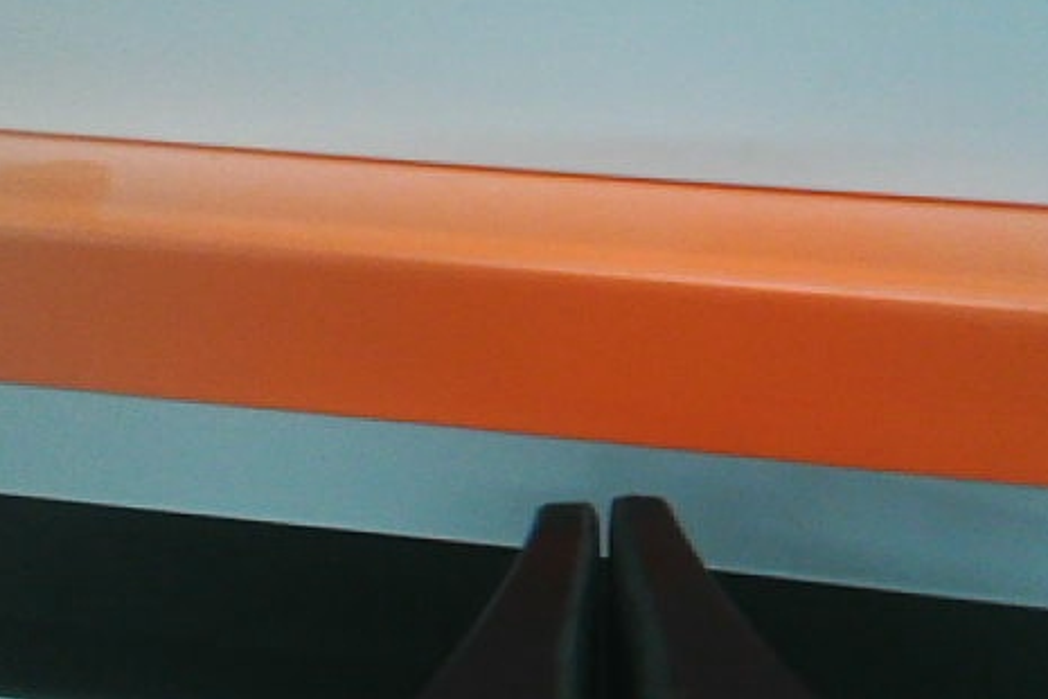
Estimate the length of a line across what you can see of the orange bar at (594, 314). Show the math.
Physical size ≈ 3.0 cm
Edges: (585, 438), (605, 182)
Apparent size = √((605 − 585)² + (438 − 182)²) = 257 px
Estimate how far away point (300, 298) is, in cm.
12.5
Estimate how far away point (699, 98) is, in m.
0.128
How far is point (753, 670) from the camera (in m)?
0.083
